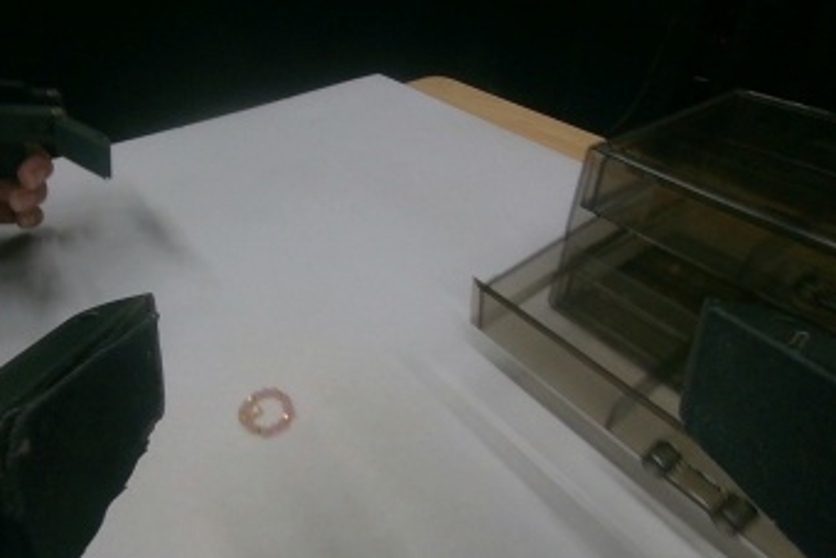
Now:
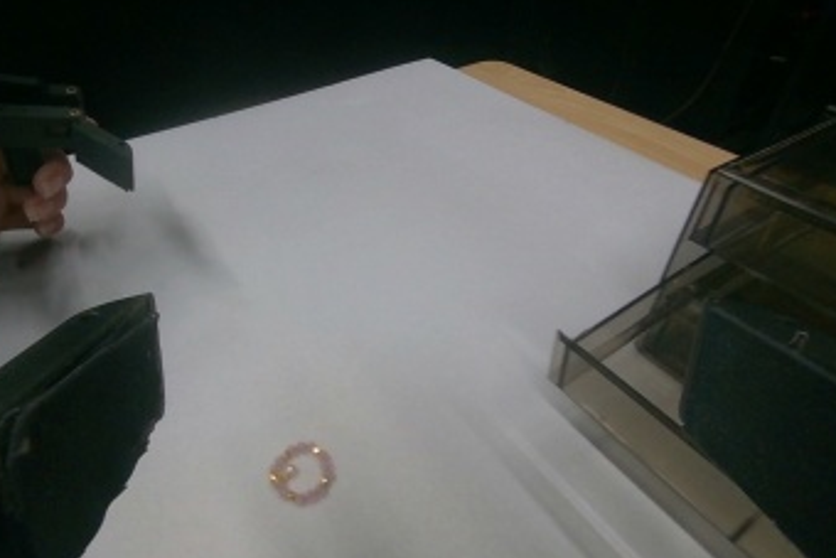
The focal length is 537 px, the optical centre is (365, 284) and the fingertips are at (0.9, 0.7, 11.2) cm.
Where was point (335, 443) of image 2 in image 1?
[295, 387]
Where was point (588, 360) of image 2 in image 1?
[505, 303]
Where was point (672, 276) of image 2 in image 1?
[569, 235]
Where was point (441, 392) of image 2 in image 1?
[384, 344]
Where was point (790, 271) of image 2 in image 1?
[676, 238]
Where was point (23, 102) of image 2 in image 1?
[9, 101]
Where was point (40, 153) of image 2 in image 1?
[25, 148]
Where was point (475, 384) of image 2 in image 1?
[413, 337]
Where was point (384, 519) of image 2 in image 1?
[338, 443]
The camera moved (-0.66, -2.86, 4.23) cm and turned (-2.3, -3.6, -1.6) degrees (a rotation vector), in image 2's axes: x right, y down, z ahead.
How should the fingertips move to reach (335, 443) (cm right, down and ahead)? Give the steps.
In image 1: (295, 387)
Lens distortion: small
With the camera's turn undone = (295, 387) rotated by (2.3, 3.6, 1.6) degrees = (327, 363)
Shift in y = 363 - 443 = -80 px
Pixels from centre = 363 - 284 = 79 px
Depth = (focal length * move down - pixels from centre * move ahead) / shift = (537 * (-2.86) - 79 * 4.23) / (-80) = (-1535.82 - 334.17) / (-80) = -1869.99 / (-80) = 23.4 cm
Right of the camera = (x - centre x) * depth / focal length = (335 - 365) * 23.4 / 537 = -1.3 cm
Down from the camera = (y - centre y) * depth / focal length = (443 - 284) * 23.4 / 537 = 6.9 cm
Offset = (right, down, depth) - fingertips = (-1.3, 6.9, 23.4) - (0.9, 0.7, 11.2) = (-2.2, 6.2, 12.2) cm
Would the fingertips close on that exact spot? no
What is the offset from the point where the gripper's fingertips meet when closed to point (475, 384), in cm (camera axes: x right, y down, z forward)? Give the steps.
In image 1: (413, 337)
Lens distortion: small
With the camera's turn undone = (413, 337) rotated by (2.3, 3.6, 1.6) degrees = (446, 317)
Shift in y = 317 - 384 = -67 px
Pixels from centre = 317 - 284 = 33 px
Depth = (focal length * move down - pixels from centre * move ahead) / shift = (537 * (-2.86) - 33 * 4.23) / (-67) = (-1535.82 - 139.59) / (-67) = -1675.41 / (-67) = 25.0 cm
Right of the camera = (x - centre x) * depth / focal length = (475 - 365) * 25.0 / 537 = 5.1 cm
Down from the camera = (y - centre y) * depth / focal length = (384 - 284) * 25.0 / 537 = 4.7 cm
Offset = (right, down, depth) - fingertips = (5.1, 4.7, 25.0) - (0.9, 0.7, 11.2) = (4.2, 4.0, 13.8) cm
Would the fingertips close on that exact spot? no
